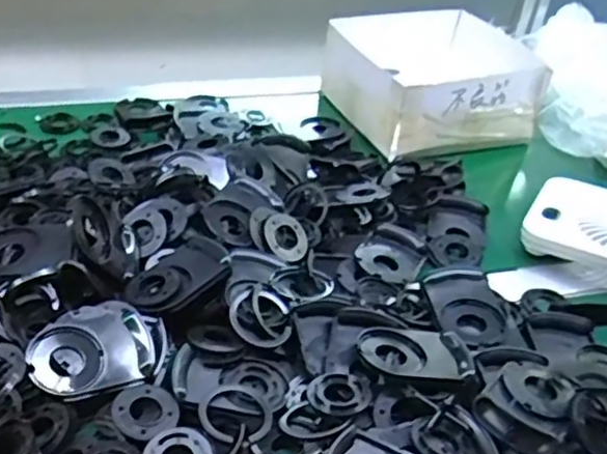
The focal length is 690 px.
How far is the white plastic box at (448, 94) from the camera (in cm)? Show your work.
Edges: (321, 92), (550, 71)
Actual size ≈ 29.1 cm
Size in the image = sqrt((550 - 321)^2 + (92 - 71)^2) = 230 px
Distance from the camera = focal length * actual size / size in the image = 690 * 29.1 / 230 = 87.3 cm
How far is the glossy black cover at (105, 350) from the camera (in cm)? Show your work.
Edges: (27, 367), (165, 330)
Actual size ≈ 10.3 cm
Size in the image = sqrt((165 - 27)^2 + (367 - 330)^2) = 143 px
Distance from the camera = focal length * actual size / size in the image = 690 * 10.3 / 143 = 49.7 cm
